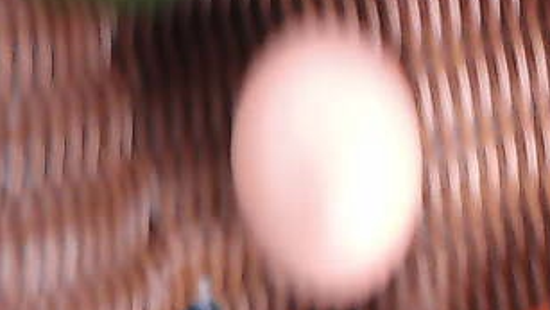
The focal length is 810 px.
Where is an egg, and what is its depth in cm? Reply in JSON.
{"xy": [325, 129], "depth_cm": 17.3}
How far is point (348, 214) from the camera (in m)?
0.176
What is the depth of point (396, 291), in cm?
21.3
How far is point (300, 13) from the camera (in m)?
0.213
